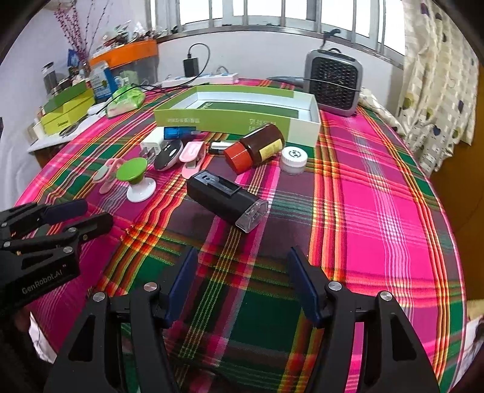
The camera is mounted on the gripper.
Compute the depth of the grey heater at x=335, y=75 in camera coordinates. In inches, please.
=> ~10.0 inches
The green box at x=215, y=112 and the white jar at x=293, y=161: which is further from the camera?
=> the green box
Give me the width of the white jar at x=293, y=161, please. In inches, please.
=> ~1.0 inches
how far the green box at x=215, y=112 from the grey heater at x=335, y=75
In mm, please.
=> ~243 millimetres
